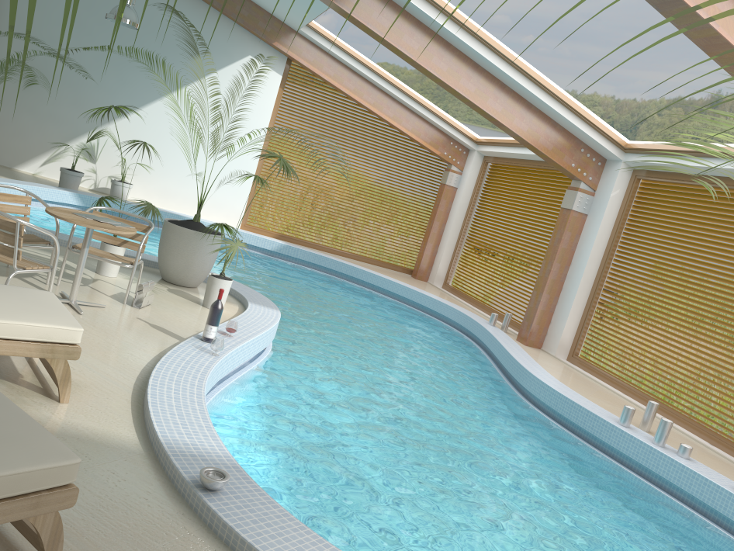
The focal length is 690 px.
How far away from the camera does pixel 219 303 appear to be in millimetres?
5381

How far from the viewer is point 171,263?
7.33 meters

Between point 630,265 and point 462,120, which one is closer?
point 630,265

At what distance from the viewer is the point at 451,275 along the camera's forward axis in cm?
1508

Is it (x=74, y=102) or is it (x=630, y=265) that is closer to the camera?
(x=630, y=265)

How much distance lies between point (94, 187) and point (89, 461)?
37.1 feet

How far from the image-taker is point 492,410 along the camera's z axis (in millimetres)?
7304

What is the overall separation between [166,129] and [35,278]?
8.20 metres

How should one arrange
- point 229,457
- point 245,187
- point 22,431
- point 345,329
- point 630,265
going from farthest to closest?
point 245,187, point 630,265, point 345,329, point 229,457, point 22,431

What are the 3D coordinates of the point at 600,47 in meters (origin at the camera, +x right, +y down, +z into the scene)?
(6.34, -6.19, 18.83)

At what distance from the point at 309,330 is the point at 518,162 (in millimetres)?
6799

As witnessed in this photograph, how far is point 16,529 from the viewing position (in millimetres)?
2555

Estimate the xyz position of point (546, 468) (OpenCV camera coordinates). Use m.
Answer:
(1.56, 1.67, 5.97)

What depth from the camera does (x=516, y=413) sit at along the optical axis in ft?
24.6

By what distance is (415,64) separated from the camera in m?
9.45

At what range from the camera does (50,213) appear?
5234mm

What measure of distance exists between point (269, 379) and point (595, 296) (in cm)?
598

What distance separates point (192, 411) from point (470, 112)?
17.7 meters

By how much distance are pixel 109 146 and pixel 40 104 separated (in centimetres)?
139

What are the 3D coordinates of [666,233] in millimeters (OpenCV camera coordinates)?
(4136, -584, 9557)

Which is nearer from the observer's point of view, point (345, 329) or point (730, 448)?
point (730, 448)

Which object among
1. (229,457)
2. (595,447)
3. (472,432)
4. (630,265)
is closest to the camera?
(229,457)

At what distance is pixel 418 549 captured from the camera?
12.7ft
